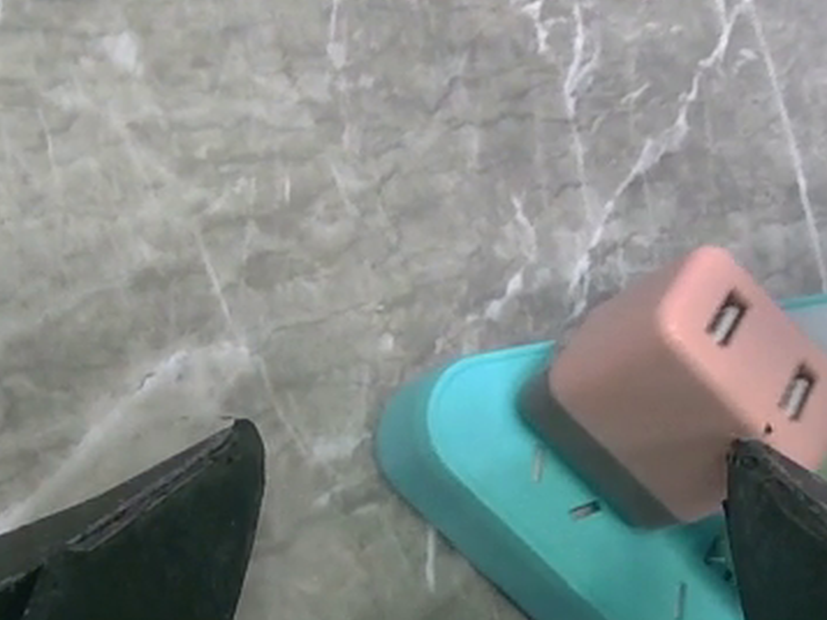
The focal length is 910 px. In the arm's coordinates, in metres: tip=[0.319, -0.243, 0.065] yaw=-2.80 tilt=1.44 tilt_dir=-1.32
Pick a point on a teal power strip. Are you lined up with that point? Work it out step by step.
Teal power strip: at (640, 604)
Spot straight below the gripper: (358, 536)
Offset right in the image ≈ 0.049 m
Offset up in the image ≈ -0.013 m
Image right, in the arm's axes = (cos(yaw), sin(yaw)) = (cos(-2.80), sin(-2.80)) = (-0.942, -0.335)
Image up, in the arm's axes = (-sin(yaw), cos(yaw)) = (0.335, -0.942)
Move = offset right × image right + offset up × image up = 0.049 × (-0.942, -0.335) + (-0.013) × (0.335, -0.942) = (-0.051, -0.004) m
Target = tip + move = (0.319, -0.243) + (-0.051, -0.004) = (0.268, -0.247) m
Distance to move = √((-0.051)² + (-0.004)²) = 0.051 m
Lined up (within 0.02 m)? 0.051 ≥ 0.02, so no
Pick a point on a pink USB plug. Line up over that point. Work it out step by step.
Pink USB plug: at (686, 364)
Spot straight below the gripper: (358, 536)
Offset right in the image ≈ 0.020 m
Offset up in the image ≈ 0.011 m
Image right, in the arm's axes = (cos(yaw), sin(yaw)) = (cos(-2.80), sin(-2.80)) = (-0.942, -0.335)
Image up, in the arm's axes = (-sin(yaw), cos(yaw)) = (0.335, -0.942)
Move = offset right × image right + offset up × image up = 0.020 × (-0.942, -0.335) + 0.011 × (0.335, -0.942) = (-0.015, -0.017) m
Target = tip + move = (0.319, -0.243) + (-0.015, -0.017) = (0.304, -0.260) m
Distance to move = √((-0.015)² + (-0.017)²) = 0.023 m
Lined up before moving (within 0.02 m)? 0.023 ≥ 0.02, so no
